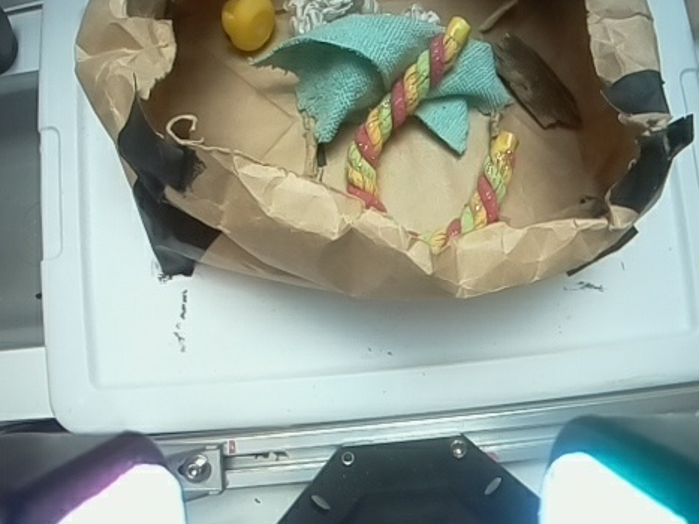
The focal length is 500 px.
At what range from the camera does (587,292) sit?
11.13 inches

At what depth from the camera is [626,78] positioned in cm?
19.5

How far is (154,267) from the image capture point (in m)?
0.290

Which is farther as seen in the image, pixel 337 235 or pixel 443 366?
pixel 443 366

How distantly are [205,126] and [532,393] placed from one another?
0.247 m

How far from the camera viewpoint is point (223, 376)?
28.1 cm

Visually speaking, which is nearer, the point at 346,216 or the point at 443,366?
the point at 346,216

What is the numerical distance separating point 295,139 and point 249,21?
2.74 inches

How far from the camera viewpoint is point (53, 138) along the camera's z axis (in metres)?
0.300

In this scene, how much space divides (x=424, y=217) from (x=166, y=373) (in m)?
0.176

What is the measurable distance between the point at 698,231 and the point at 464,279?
19.2 cm

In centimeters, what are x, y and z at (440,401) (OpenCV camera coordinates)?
(5.2, 7.9, 27.6)

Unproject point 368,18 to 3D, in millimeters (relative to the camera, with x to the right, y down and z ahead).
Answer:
(10, -127, 259)

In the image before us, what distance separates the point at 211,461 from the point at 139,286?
110 mm

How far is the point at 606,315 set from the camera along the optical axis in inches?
11.05

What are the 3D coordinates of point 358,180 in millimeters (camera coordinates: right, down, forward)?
(5, -48, 293)

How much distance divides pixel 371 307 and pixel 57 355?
188mm

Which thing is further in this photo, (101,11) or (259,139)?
(259,139)

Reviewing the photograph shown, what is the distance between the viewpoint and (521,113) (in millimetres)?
301

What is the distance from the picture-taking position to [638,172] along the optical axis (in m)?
0.184

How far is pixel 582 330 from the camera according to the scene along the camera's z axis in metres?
0.280
